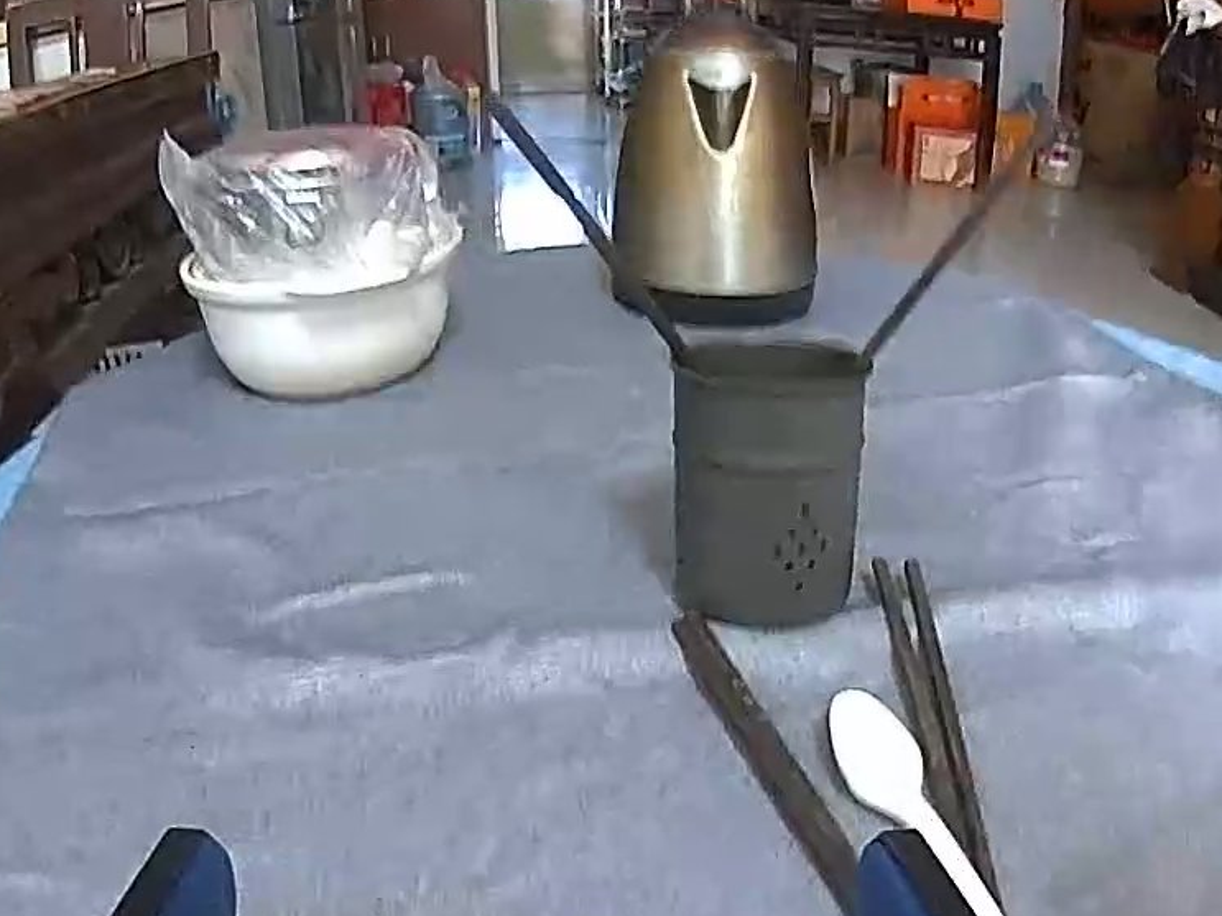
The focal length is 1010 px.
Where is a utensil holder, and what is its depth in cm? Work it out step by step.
Position in the image: (770, 420)
Opposite edges: (764, 626), (772, 343)
Span in the image = √((772 - 764)² + (626 - 343)²) = 283 px
True span ≈ 11.4 cm
Depth = focal length × true span / span in the image = 1010 × 11.4 / 283 = 40.7 cm
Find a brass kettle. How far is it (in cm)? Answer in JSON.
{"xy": [716, 226], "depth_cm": 67.0}
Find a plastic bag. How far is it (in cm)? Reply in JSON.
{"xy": [313, 211], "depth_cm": 56.2}
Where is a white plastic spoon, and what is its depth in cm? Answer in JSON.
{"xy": [870, 745], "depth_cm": 33.5}
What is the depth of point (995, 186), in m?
3.37
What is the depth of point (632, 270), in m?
0.71
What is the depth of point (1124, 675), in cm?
36.9
